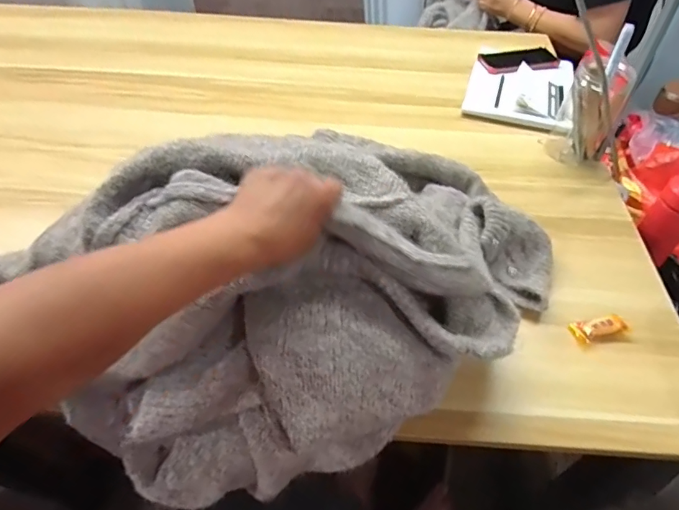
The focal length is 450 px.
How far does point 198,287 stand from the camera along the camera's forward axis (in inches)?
12.07

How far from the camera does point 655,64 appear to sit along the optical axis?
142.9cm

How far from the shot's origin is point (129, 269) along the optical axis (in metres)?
0.283

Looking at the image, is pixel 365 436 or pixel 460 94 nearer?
pixel 365 436

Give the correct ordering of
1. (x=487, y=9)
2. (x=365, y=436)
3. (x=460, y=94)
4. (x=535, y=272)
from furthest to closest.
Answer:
1. (x=487, y=9)
2. (x=460, y=94)
3. (x=535, y=272)
4. (x=365, y=436)

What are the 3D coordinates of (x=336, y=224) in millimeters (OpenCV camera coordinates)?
(-2, -26, 385)

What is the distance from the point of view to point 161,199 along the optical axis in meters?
0.392

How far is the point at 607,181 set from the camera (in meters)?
0.700

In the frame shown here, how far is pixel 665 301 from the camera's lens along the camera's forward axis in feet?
1.758

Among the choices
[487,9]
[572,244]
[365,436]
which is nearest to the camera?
[365,436]

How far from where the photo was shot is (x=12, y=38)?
1.019 metres

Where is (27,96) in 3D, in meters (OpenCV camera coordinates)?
(-0.609, -0.312, 0.927)

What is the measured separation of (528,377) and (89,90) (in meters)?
0.960

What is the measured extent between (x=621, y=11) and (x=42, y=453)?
5.483 feet

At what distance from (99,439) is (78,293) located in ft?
0.872

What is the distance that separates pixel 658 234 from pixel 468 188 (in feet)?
1.020

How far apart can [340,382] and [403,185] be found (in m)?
0.203

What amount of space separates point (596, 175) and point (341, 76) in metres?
0.505

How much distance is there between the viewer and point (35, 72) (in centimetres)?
97.1

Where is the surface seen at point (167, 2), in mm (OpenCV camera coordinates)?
(-582, -861, 1573)

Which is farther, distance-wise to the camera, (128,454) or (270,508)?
(270,508)

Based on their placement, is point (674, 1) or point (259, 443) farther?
point (674, 1)

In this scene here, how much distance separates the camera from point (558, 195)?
682 mm
